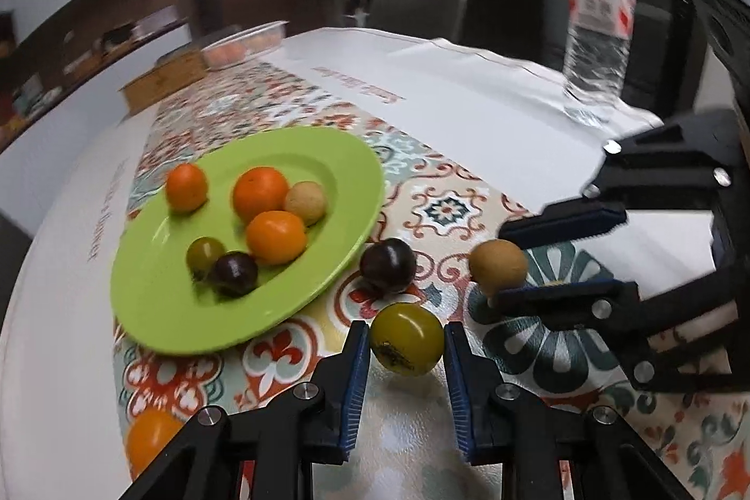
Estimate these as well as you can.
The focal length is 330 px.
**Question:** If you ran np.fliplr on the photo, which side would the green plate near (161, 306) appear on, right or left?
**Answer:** right

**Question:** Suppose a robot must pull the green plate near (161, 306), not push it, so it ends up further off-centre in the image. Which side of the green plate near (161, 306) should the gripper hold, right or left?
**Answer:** left

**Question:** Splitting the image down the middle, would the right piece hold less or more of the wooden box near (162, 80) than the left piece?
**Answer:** less

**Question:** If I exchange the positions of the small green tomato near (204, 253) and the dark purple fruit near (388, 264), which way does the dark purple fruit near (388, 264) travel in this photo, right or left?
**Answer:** left

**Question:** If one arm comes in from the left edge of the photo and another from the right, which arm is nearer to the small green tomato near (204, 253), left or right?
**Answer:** left

